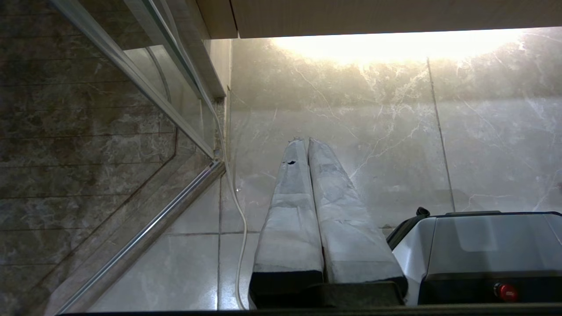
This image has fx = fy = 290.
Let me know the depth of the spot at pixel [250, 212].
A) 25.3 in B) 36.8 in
A)

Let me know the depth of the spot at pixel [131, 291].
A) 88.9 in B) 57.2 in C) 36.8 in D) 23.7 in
D)

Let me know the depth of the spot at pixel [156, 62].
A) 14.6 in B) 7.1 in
A)

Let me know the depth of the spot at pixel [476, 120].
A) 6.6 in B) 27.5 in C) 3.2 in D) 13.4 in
B)

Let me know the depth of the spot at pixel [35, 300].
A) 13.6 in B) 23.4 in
B)

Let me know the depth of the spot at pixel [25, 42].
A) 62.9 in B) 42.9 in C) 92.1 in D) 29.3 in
D)

